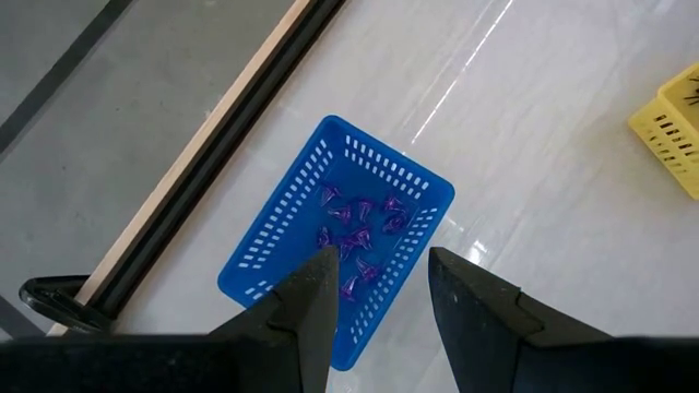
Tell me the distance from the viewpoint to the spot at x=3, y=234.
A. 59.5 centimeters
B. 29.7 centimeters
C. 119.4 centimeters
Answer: C.
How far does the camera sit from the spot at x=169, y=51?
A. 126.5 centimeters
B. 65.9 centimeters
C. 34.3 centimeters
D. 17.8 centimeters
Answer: A.
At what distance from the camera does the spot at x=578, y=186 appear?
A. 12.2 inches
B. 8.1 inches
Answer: A.
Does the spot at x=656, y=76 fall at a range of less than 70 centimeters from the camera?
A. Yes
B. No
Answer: A.
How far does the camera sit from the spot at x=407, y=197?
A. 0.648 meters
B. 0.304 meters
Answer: B.
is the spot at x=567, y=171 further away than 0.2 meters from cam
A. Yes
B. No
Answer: A.
